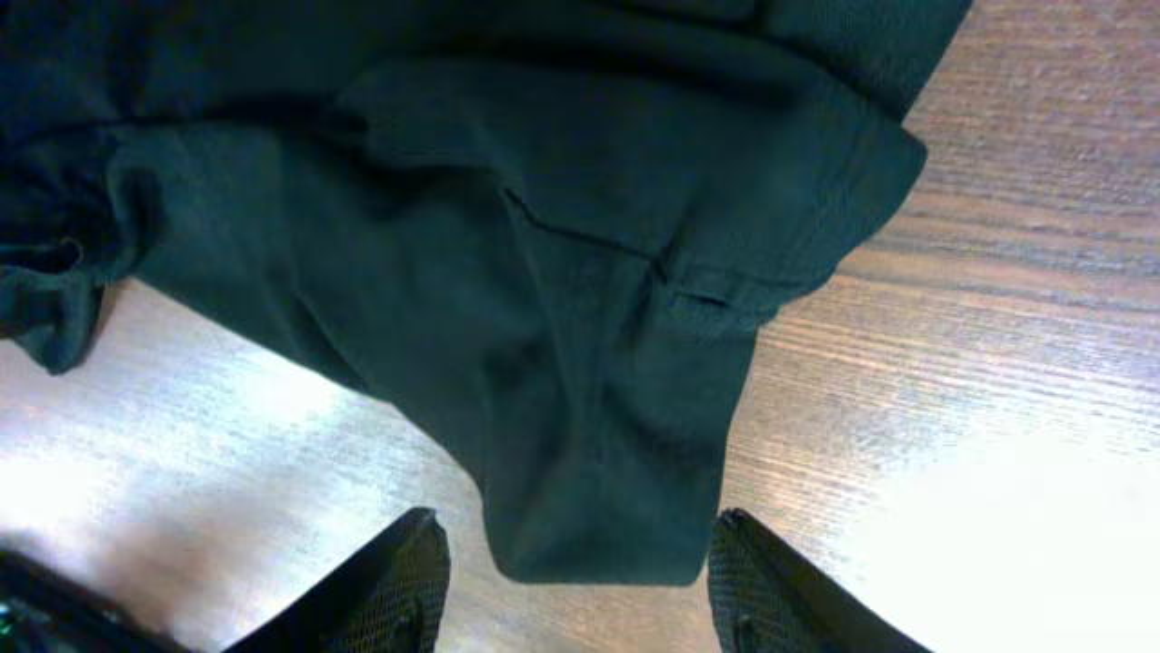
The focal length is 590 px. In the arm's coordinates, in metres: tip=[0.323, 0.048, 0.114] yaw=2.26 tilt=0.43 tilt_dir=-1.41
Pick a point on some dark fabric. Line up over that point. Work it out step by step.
Dark fabric: pixel (501, 200)
Where the gripper would land: (696, 368)
Error right in the image ≈ -0.070 m
Error up in the image ≈ 0.052 m
Image right, in the arm's axes = (cos(yaw), sin(yaw)) = (cos(2.26), sin(2.26)) = (-0.636, 0.772)
Image up, in the arm's axes = (-sin(yaw), cos(yaw)) = (-0.772, -0.636)
Move = error right × image right + error up × image up = -0.070 × (-0.636, 0.772) + 0.052 × (-0.772, -0.636) = (0.004, -0.087) m
Goal = tip + move = (0.323, 0.048) + (0.004, -0.087) = (0.327, -0.039) m
Distance to move = √(0.004² + (-0.087)²) = 0.087 m
Lined up already (within 0.02 m)? 0.087 ≥ 0.02, so no
